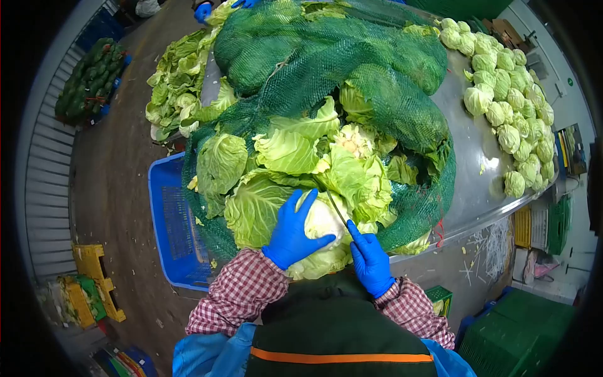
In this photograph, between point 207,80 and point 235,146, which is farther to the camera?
point 207,80

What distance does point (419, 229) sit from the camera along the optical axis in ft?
1.28

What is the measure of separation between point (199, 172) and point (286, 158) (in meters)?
0.25

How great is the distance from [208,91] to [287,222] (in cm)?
51.7

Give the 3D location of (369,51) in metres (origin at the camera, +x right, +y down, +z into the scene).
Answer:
(0.126, -0.284, 0.317)

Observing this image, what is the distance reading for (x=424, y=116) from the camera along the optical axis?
0.36m

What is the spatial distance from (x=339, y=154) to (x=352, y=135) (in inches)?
2.25

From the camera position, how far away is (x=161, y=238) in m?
0.69

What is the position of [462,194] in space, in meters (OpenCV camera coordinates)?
(0.525, 0.028, 0.505)

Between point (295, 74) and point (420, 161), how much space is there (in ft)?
1.36

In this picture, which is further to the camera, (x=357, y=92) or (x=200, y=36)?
(x=200, y=36)

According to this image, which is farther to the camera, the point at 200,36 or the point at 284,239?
the point at 200,36

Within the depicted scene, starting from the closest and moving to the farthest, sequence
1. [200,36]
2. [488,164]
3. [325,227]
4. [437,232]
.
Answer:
[325,227], [437,232], [488,164], [200,36]

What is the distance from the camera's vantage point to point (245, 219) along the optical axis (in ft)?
1.36

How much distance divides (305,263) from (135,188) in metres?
1.88

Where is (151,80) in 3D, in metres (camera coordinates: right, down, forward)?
(-0.946, -0.636, 0.725)

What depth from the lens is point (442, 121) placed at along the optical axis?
0.38 meters

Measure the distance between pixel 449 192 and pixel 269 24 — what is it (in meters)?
0.70

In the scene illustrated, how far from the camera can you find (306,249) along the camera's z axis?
0.32 metres

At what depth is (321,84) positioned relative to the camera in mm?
348

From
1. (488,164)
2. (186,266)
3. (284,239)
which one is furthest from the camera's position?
(186,266)

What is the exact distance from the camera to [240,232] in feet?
1.26

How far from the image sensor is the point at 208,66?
53.8 cm
